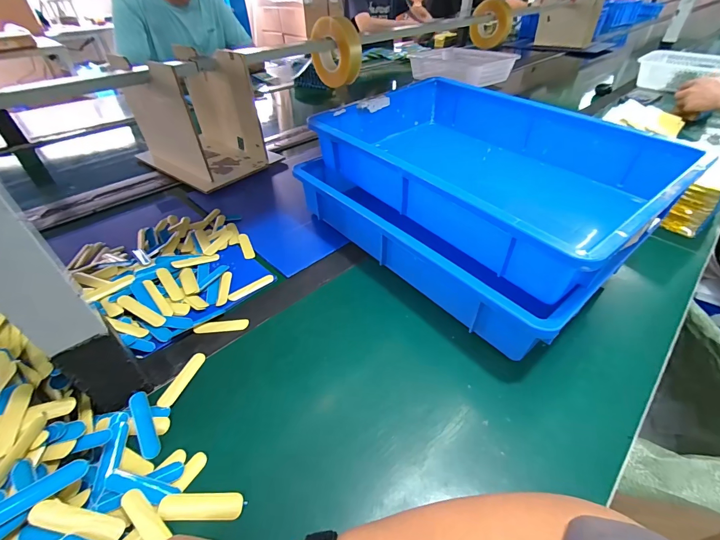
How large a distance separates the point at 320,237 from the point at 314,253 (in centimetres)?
4.1

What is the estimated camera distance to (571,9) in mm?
1676

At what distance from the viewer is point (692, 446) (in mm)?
591

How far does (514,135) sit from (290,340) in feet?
1.568

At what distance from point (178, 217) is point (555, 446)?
1.946 ft

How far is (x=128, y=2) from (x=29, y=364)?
4.833 ft

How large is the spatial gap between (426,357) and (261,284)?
0.231 metres

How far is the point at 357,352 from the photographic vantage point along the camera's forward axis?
1.221 ft

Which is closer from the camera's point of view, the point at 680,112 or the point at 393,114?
the point at 393,114

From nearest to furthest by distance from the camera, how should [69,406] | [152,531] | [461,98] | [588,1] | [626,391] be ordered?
[152,531] < [69,406] < [626,391] < [461,98] < [588,1]

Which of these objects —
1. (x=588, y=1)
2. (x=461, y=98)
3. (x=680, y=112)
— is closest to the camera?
(x=461, y=98)

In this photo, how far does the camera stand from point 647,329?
397 mm

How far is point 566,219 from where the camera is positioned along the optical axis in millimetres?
531

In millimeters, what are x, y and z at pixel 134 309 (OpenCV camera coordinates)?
(-264, 47, 390)

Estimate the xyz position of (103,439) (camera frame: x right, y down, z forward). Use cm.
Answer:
(-21.7, 14.4, 28.3)

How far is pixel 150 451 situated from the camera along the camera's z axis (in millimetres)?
288

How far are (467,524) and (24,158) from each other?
4.026 feet

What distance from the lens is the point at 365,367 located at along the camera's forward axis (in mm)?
359

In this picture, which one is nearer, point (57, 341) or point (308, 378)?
point (57, 341)

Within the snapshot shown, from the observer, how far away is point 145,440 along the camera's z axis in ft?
0.960

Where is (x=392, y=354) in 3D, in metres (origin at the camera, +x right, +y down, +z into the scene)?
(0.035, 0.094, 0.371)

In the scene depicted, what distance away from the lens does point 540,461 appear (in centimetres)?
28.2

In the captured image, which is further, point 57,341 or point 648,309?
point 648,309
